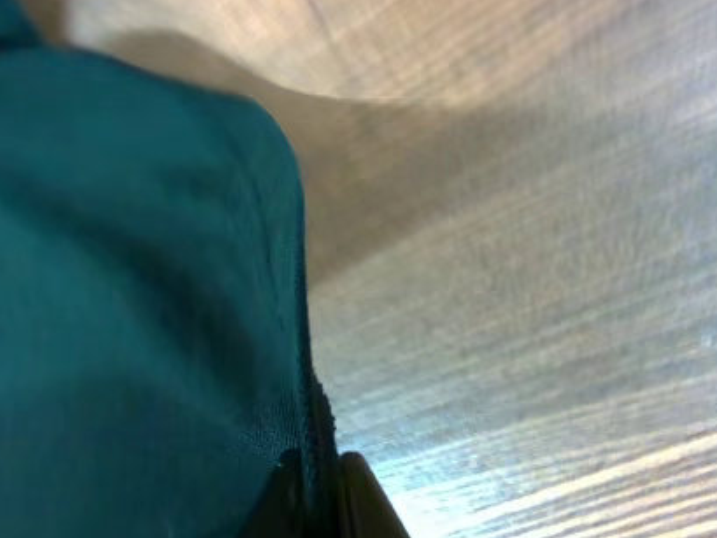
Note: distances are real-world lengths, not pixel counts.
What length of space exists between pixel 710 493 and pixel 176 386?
6.95 inches

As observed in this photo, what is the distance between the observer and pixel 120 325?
0.208m

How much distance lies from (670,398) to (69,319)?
210 mm

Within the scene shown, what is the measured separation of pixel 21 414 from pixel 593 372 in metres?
0.221

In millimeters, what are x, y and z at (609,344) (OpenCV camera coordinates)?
(76, 23, 176)

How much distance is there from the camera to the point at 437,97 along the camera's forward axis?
0.581ft

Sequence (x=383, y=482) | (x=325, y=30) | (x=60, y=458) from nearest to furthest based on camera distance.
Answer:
1. (x=325, y=30)
2. (x=383, y=482)
3. (x=60, y=458)

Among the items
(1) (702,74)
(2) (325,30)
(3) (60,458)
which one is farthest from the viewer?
(3) (60,458)

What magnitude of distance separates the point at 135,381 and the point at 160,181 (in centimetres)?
7.5

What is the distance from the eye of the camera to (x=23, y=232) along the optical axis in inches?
8.39

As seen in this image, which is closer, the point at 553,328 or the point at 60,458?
the point at 553,328

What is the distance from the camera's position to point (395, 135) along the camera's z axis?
183 mm

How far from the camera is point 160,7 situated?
0.197 metres

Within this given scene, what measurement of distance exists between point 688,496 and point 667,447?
17 mm

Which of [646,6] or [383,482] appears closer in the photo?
[646,6]

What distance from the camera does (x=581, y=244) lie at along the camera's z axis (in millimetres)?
173

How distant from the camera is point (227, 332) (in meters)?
0.201

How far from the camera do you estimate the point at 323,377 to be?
20.4cm

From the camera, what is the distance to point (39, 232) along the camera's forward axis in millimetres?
211

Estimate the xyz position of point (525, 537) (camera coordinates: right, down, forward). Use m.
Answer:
(0.056, 0.090, 0.193)

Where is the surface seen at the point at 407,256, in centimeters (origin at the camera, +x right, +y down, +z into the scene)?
(1.6, -0.4, 18.8)

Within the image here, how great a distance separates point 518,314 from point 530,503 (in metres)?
0.064
